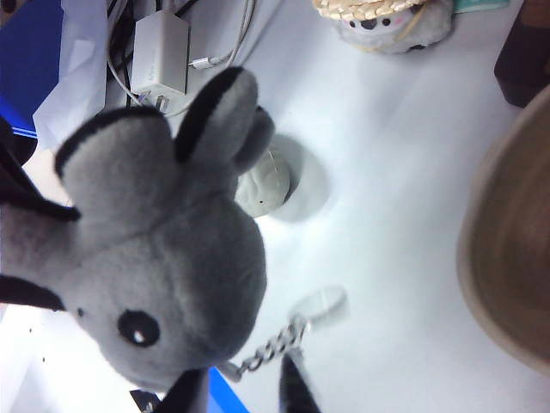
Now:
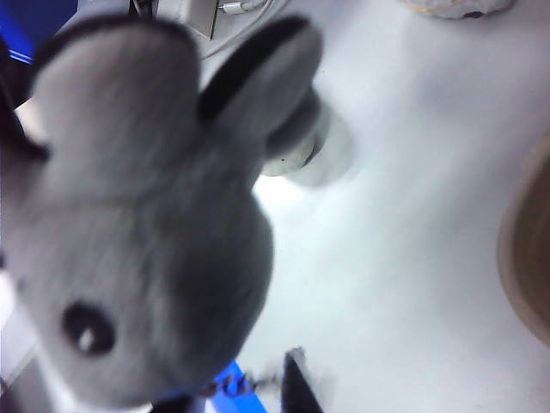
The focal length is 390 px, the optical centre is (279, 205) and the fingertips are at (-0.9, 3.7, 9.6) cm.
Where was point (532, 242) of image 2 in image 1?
[493, 252]
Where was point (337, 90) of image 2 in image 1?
[305, 130]
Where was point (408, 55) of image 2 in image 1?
[364, 90]
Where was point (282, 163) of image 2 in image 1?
[261, 204]
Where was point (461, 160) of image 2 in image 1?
[426, 178]
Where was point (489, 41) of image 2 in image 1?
[435, 69]
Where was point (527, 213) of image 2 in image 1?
[481, 228]
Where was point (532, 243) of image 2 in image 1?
[493, 254]
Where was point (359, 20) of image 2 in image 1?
[315, 64]
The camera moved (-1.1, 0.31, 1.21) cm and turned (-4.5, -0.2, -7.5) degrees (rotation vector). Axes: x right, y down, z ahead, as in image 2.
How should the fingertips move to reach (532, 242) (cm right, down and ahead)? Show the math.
In image 1: (493, 252)
Lens distortion: small
With the camera's turn undone = (493, 252) rotated by (4.5, 0.2, 7.5) degrees = (487, 249)
Parallax in x = 487 - 532 = -45 px
Pixels from centre = 487 - 279 = 208 px
Depth = (focal length * move right - pixels from centre * move ahead) / parallax = (390 * (-1.1) - 208 * 1.21) / (-45) = (-429 - 251.68) / (-45) = -680.68 / (-45) = 15.1 cm
Right of the camera = (x - centre x) * depth / focal length = (532 - 279) * 15.1 / 390 = 9.8 cm
Down from the camera = (y - centre y) * depth / focal length = (242 - 205) * 15.1 / 390 = 1.4 cm
From the fingertips = (right, down, depth) - fingertips = (9.8, 1.4, 15.1) - (-0.9, 3.7, 9.6) = (10.7, -2.3, 5.5) cm
Between the fingers? no
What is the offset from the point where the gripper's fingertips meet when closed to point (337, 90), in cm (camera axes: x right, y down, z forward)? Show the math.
In image 1: (305, 130)
Lens distortion: small
With the camera's turn undone = (305, 130) rotated by (4.5, 0.2, 7.5) degrees = (319, 102)
Parallax in x = 319 - 337 = -18 px
Pixels from centre = 319 - 279 = 40 px
Depth = (focal length * move right - pixels from centre * move ahead) / parallax = (390 * (-1.1) - 40 * 1.21) / (-18) = (-429 - 48.4) / (-18) = -477.4 / (-18) = 26.5 cm
Right of the camera = (x - centre x) * depth / focal length = (337 - 279) * 26.5 / 390 = 3.9 cm
Down from the camera = (y - centre y) * depth / focal length = (90 - 205) * 26.5 / 390 = -7.8 cm
From the fingertips = (right, down, depth) - fingertips = (3.9, -7.8, 26.5) - (-0.9, 3.7, 9.6) = (4.8, -11.5, 16.9) cm
Between the fingers? no
